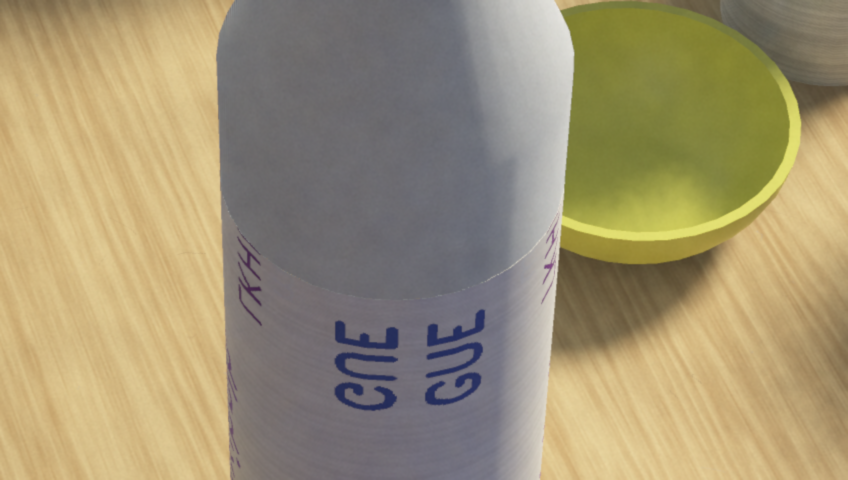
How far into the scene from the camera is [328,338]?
0.697m

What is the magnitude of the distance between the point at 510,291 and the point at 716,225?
17.5 centimetres

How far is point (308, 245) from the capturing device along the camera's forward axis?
67.7 centimetres

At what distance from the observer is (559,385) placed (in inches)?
33.96

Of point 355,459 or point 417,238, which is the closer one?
point 417,238

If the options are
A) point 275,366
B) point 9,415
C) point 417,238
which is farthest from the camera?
point 9,415

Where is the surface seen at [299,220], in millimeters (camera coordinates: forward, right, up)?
(673, -26, 4)

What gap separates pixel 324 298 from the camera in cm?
68.7

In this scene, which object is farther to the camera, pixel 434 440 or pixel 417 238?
pixel 434 440

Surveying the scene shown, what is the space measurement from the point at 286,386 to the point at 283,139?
0.256 feet

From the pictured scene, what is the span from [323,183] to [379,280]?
0.097ft

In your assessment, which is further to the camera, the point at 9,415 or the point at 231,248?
the point at 9,415

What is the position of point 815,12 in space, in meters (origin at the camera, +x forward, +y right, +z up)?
(0.914, 0.111, 0.065)

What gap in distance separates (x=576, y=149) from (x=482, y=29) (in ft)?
0.882

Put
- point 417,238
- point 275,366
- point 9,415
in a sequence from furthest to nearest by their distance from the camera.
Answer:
point 9,415 > point 275,366 > point 417,238

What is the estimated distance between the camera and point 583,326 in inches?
34.51

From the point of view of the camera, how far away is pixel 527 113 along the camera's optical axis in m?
0.663

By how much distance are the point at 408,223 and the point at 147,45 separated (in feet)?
0.967

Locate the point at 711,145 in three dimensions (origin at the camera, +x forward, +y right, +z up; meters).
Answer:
(0.915, 0.082, 0.027)

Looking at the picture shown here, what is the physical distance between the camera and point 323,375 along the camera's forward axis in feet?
2.319

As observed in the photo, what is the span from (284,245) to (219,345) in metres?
0.191

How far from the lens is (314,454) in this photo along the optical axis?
0.729m

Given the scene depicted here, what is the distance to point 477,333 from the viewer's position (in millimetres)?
699
